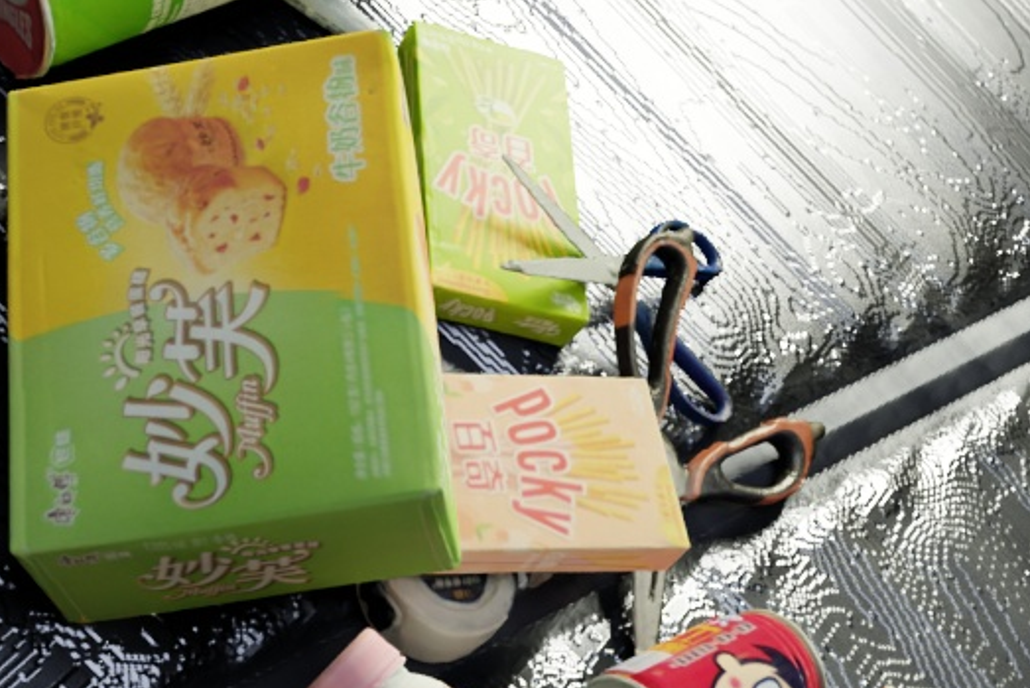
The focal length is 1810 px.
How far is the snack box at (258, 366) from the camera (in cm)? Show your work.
Edges: (232, 52), (232, 601)
True size across the view ≈ 21.1 cm
Size in pixels = 601 - 52 = 549 px
Depth = focal length × true size / size in pixels = 1810 × 21.1 / 549 = 69.6 cm
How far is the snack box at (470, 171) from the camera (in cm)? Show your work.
Edges: (477, 37), (521, 338)
True size across the view ≈ 14.5 cm
Size in pixels = √((521 - 477)² + (338 - 37)²) = 304 px
Depth = focal length × true size / size in pixels = 1810 × 14.5 / 304 = 86.3 cm
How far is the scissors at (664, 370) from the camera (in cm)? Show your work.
Edges: (524, 259), (653, 645)
True size across the view ≈ 18.7 cm
Size in pixels = √((653 - 524)² + (645 - 259)²) = 407 px
Depth = focal length × true size / size in pixels = 1810 × 18.7 / 407 = 83.2 cm
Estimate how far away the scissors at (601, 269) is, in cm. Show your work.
Edges: (504, 155), (724, 423)
True size across the view ≈ 16.6 cm
Size in pixels = √((724 - 504)² + (423 - 155)²) = 347 px
Depth = focal length × true size / size in pixels = 1810 × 16.6 / 347 = 86.6 cm
